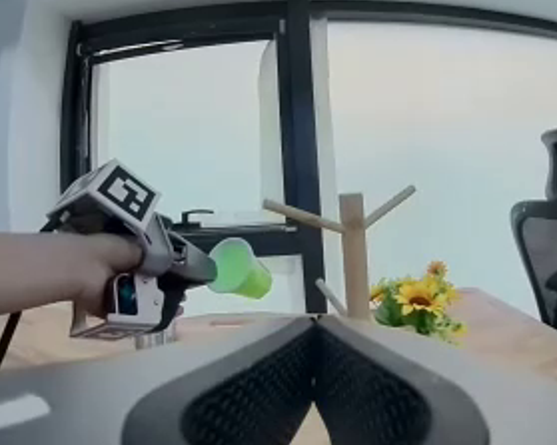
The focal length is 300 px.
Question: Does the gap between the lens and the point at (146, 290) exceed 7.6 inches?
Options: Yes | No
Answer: Yes

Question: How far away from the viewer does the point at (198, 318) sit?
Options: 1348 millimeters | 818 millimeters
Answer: 818 millimeters

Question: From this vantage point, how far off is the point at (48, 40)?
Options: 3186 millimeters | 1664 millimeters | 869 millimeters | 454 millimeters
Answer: 869 millimeters

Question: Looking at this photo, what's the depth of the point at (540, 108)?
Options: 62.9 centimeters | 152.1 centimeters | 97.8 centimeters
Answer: 97.8 centimeters

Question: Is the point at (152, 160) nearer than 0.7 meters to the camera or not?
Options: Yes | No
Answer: No

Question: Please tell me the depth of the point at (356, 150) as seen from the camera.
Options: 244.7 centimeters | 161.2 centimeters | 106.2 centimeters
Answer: 106.2 centimeters

